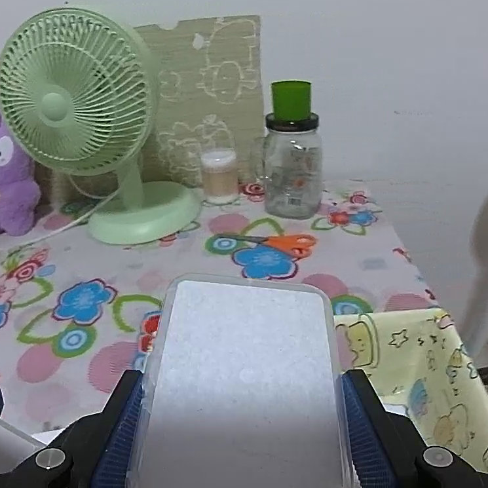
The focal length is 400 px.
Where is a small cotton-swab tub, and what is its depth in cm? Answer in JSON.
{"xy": [218, 174], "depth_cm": 58.6}
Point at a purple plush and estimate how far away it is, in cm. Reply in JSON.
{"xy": [2, 174], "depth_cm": 54.2}
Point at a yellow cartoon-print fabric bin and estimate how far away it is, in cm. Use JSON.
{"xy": [450, 405], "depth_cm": 21.7}
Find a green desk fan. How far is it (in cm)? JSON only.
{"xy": [80, 122], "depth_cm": 39.6}
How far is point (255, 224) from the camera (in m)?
0.55
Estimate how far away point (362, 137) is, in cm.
63.8
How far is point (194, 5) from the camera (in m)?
0.51
